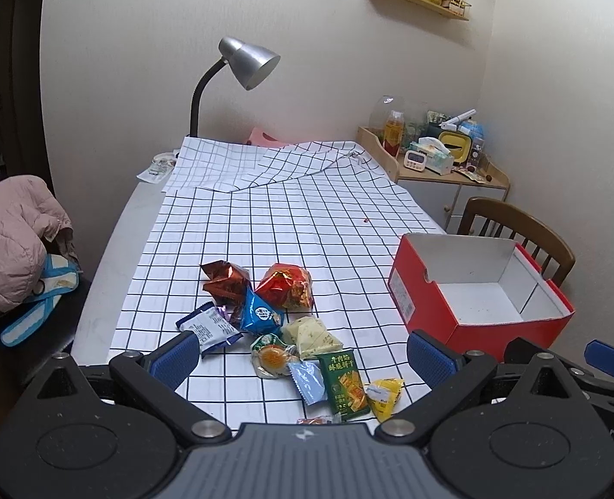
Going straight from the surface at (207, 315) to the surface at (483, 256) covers 52.5 cm.
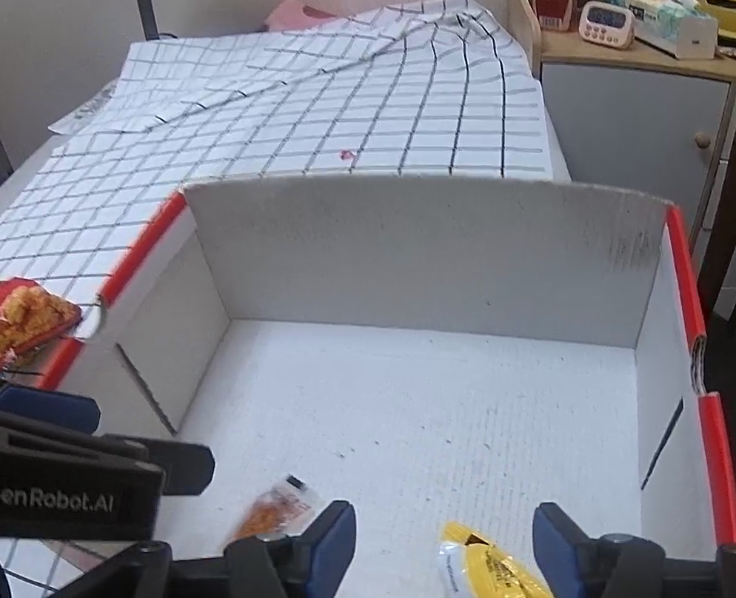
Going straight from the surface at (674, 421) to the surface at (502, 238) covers 13.5 cm.
